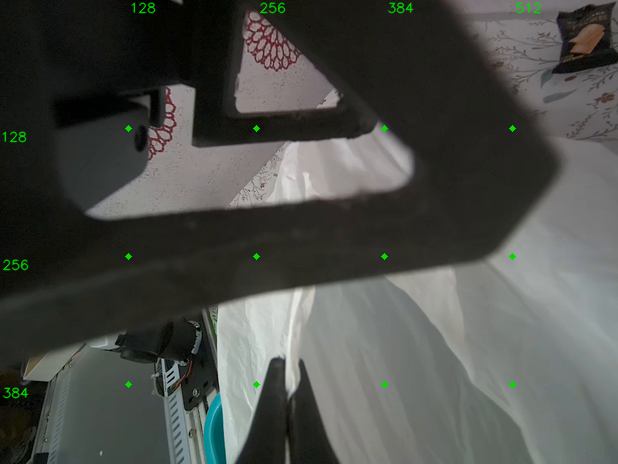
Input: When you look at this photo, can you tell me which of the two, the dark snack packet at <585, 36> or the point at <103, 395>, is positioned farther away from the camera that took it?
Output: the point at <103, 395>
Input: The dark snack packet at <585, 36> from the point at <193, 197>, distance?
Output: 78.2 centimetres
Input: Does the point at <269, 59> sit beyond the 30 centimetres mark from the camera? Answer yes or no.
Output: yes
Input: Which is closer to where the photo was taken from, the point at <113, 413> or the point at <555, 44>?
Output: the point at <555, 44>
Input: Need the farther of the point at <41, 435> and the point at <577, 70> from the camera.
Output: the point at <41, 435>
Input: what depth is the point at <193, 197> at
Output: 71.4 centimetres
